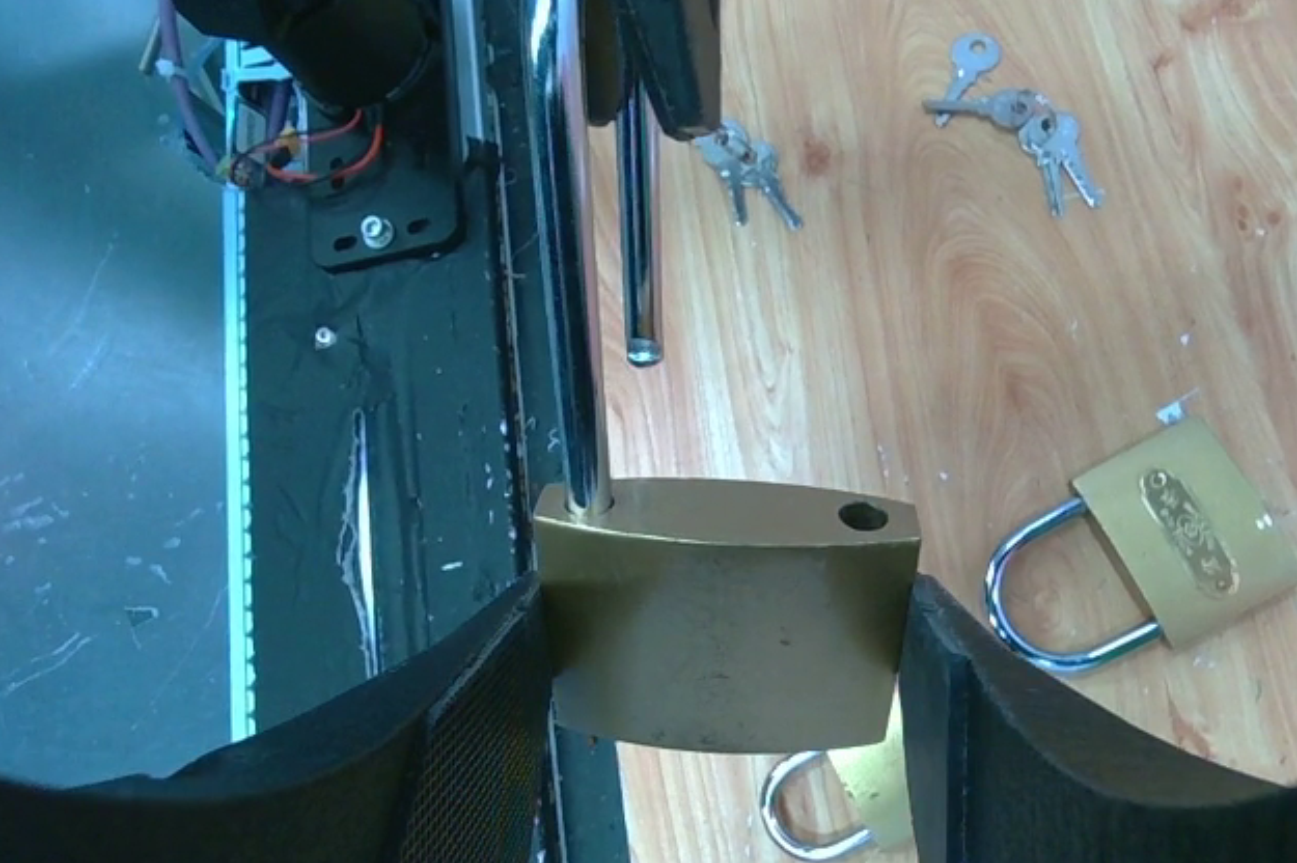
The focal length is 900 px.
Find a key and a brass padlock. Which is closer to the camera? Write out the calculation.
Key: at (1007, 106), depth ≈ 35.5 cm
Brass padlock: at (1190, 536), depth ≈ 30.0 cm
Comparison: 30.0 < 35.5
Answer: brass padlock
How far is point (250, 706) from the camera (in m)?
0.359
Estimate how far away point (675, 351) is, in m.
0.362
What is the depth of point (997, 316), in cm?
34.3
